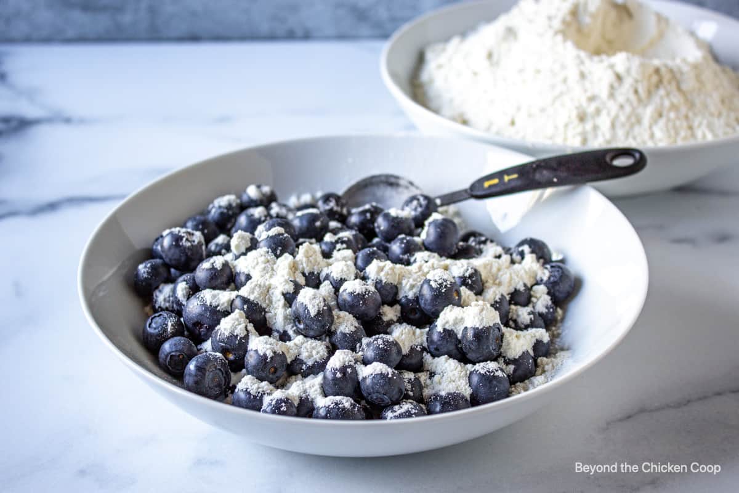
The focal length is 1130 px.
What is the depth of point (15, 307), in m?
0.468
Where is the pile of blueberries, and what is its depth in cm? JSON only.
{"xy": [366, 244], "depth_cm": 44.4}
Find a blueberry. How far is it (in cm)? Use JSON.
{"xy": [207, 375], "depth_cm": 37.5}
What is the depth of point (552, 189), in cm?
46.4
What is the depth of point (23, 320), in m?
0.460
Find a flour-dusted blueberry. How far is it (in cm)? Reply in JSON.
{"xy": [205, 312], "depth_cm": 39.7}
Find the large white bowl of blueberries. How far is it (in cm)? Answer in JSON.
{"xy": [358, 296], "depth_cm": 39.0}
